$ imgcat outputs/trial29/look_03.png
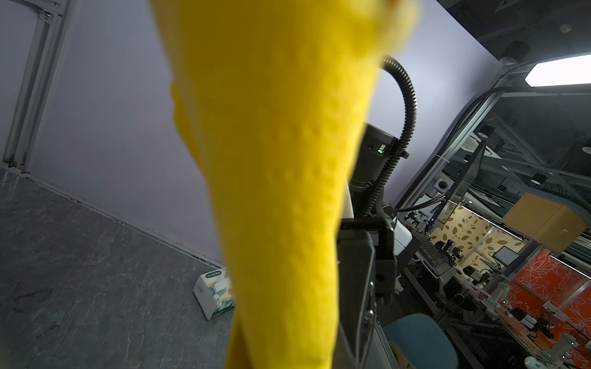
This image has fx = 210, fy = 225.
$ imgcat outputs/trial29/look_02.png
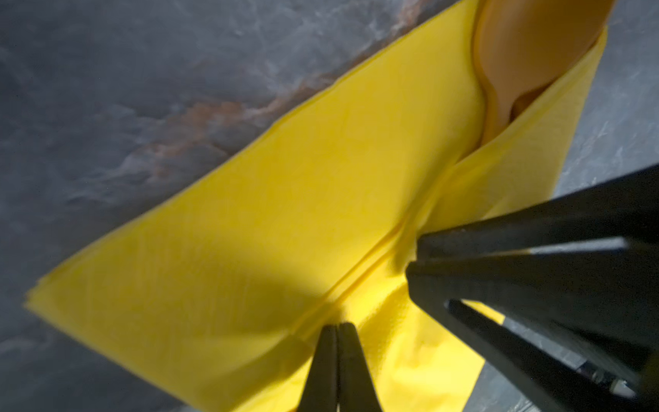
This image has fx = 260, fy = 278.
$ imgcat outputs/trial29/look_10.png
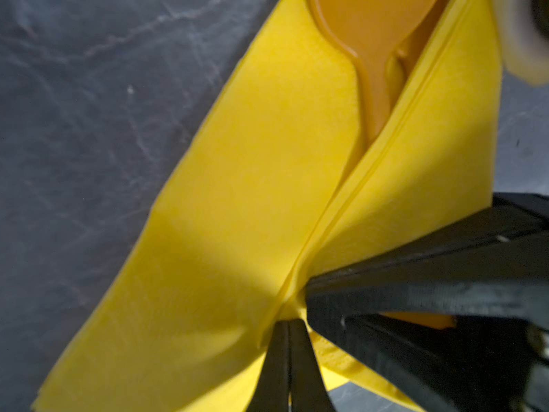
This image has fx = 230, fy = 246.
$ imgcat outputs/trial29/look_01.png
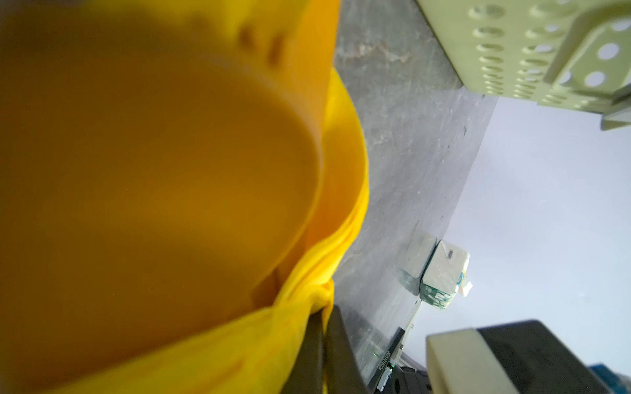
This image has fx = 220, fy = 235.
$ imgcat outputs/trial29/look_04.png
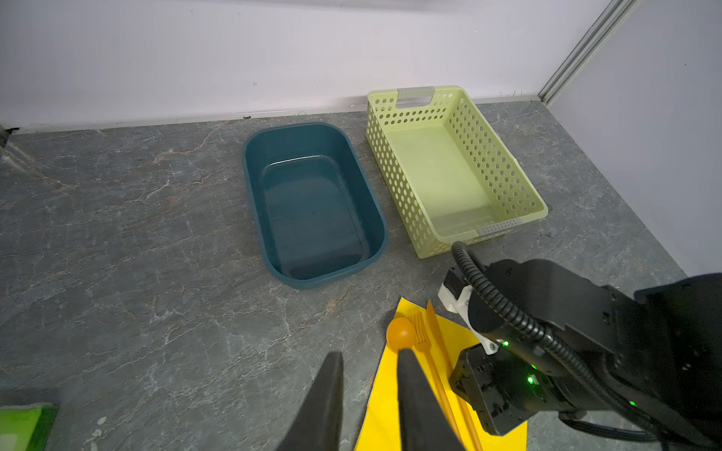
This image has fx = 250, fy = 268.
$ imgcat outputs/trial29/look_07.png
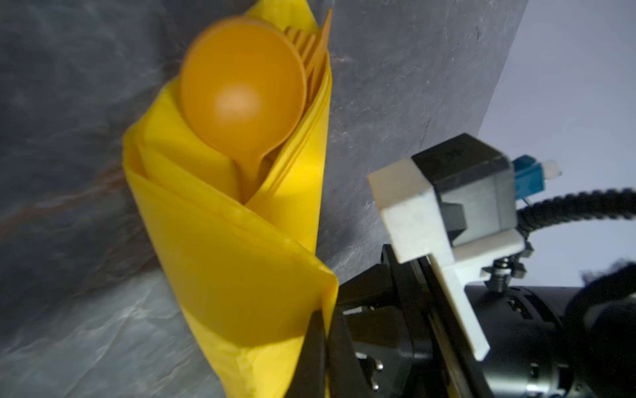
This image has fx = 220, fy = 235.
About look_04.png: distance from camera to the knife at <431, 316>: 0.367 m
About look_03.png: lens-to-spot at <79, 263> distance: 0.464 m
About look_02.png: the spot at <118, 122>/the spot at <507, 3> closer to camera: the spot at <118, 122>
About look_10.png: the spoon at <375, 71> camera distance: 0.067 m
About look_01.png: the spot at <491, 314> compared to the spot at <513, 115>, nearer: the spot at <513, 115>
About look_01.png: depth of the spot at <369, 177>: 0.099 m
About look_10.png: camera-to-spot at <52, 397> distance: 0.072 m
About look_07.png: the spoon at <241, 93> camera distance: 0.072 m
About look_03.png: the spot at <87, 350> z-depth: 0.368 m
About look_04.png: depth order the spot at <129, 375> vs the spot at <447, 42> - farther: the spot at <447, 42>
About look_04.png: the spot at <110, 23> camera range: 0.351 m
